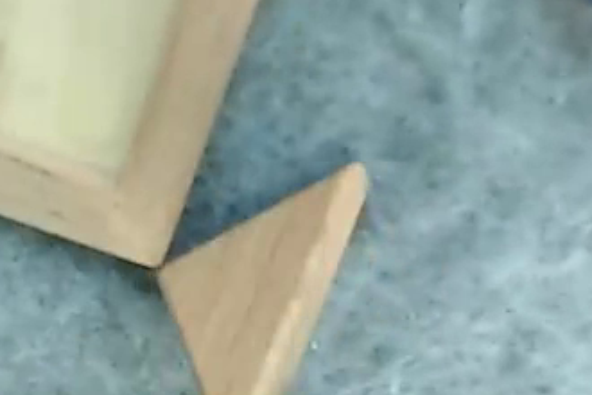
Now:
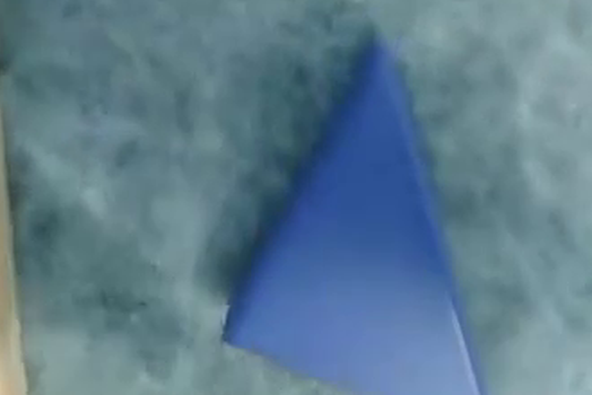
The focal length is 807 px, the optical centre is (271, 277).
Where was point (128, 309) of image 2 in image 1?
out of view
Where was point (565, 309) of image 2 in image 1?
out of view
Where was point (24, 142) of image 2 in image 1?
out of view
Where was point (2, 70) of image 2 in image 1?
out of view
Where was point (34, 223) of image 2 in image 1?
out of view
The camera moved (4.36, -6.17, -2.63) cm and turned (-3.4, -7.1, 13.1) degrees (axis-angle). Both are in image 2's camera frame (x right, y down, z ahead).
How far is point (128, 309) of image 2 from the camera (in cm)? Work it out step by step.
Match in image 1: out of view, so can't triangulate
Depth ≈ 12.4 cm
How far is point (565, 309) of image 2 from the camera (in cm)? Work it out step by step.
Match in image 1: out of view, so can't triangulate
Depth ≈ 12.2 cm
